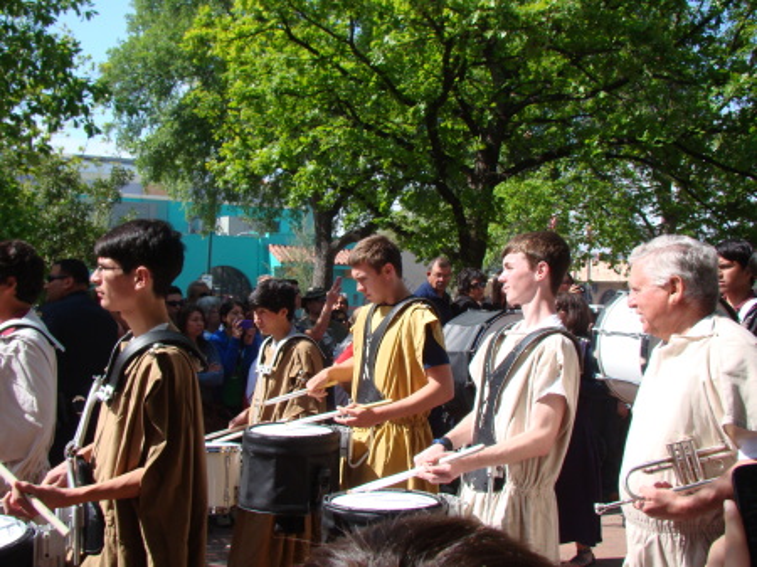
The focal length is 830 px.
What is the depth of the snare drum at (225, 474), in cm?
393.8
